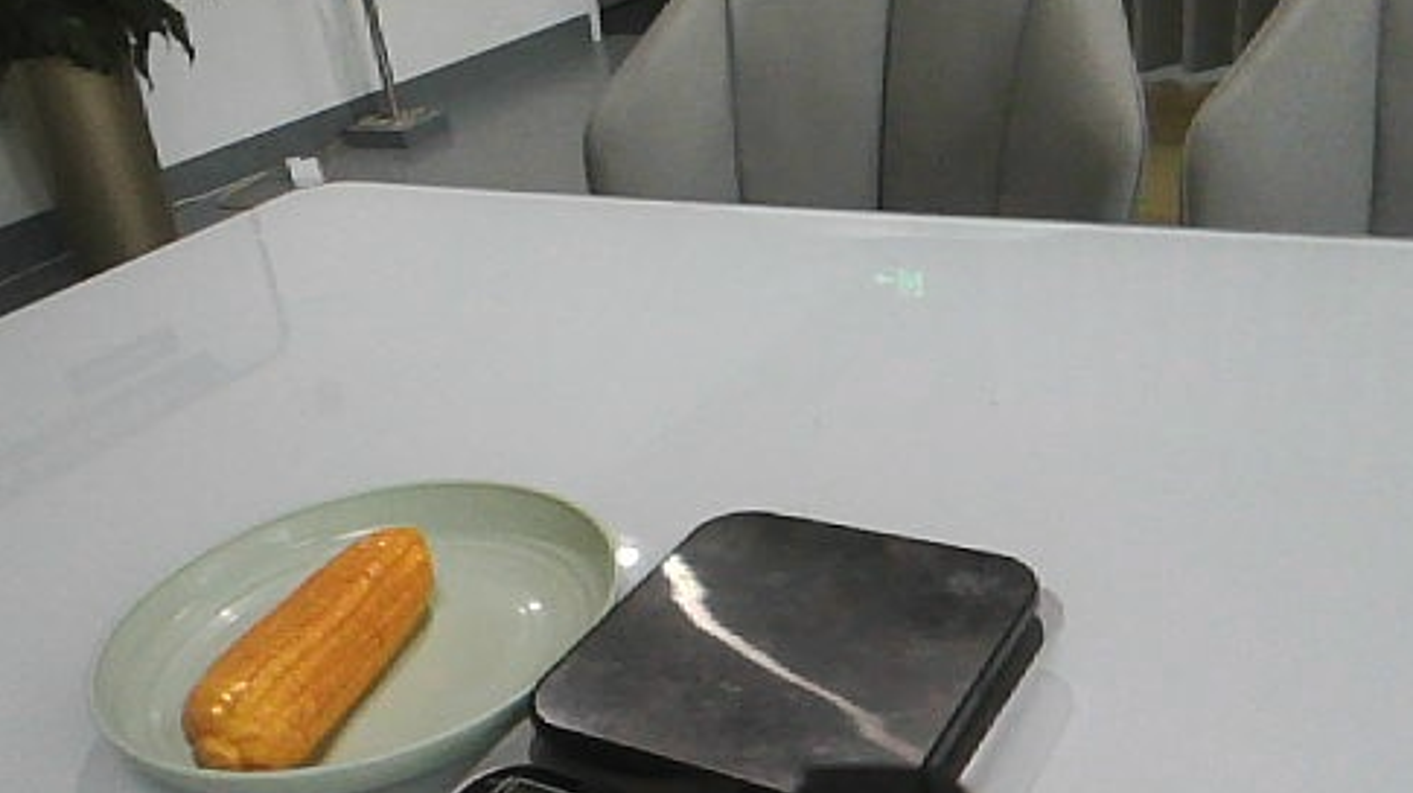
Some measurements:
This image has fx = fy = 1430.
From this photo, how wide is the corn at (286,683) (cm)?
4.5cm.
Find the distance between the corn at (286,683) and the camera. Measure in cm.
48.8cm.
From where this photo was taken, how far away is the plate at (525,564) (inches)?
23.6in.
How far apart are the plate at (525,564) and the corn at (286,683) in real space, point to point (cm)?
13.3cm.
